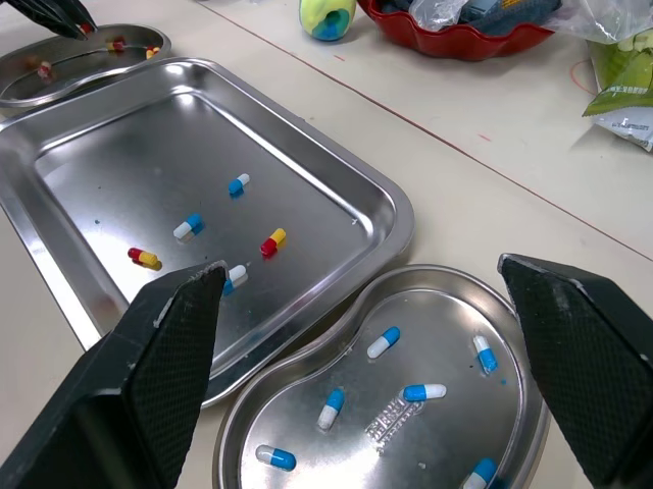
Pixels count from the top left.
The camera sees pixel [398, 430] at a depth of 19.7 cm.
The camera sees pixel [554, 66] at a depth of 41.5 cm.
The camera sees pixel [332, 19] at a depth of 41.8 cm.
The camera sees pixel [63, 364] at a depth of 21.3 cm.
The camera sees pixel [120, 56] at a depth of 43.2 cm.
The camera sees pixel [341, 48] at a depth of 43.9 cm.
